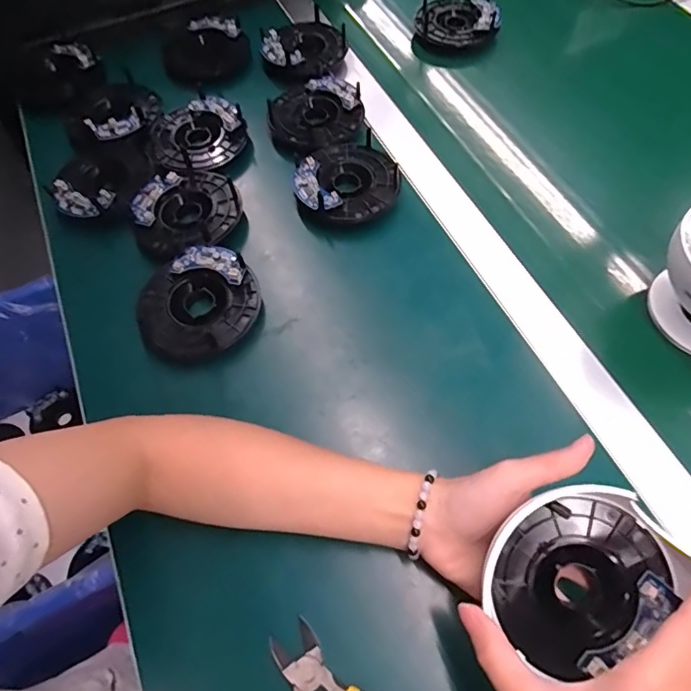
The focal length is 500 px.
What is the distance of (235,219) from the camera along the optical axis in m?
0.468

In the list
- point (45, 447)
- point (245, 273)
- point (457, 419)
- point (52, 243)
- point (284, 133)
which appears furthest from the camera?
point (284, 133)

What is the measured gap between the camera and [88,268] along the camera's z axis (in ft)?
1.520

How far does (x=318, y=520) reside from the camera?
32.3 centimetres

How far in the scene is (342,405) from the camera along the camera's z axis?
396 mm

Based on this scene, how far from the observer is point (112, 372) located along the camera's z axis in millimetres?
412

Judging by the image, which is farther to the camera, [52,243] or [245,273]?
[52,243]

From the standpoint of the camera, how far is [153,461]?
1.011 ft

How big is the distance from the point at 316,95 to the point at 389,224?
191mm

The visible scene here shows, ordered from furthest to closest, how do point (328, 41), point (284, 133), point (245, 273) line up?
1. point (328, 41)
2. point (284, 133)
3. point (245, 273)

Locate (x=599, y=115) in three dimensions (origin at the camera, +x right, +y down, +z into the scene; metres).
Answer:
(0.431, -0.391, 0.849)

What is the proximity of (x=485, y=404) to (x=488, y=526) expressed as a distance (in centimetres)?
11.8

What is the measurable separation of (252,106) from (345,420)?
1.170 ft

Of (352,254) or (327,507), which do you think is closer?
(327,507)

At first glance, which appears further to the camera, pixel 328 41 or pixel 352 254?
pixel 328 41

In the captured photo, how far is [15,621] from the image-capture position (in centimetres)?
47.7

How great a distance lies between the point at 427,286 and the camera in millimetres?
432

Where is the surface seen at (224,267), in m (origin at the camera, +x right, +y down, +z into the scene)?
(-0.105, -0.067, 0.431)

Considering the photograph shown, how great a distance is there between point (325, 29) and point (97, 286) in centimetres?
41.2

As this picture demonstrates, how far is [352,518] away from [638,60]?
0.855 m

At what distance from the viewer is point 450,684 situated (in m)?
0.311

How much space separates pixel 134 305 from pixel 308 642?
0.296 metres

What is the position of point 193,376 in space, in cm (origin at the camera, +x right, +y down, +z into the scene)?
(-12.4, 2.5, 40.8)
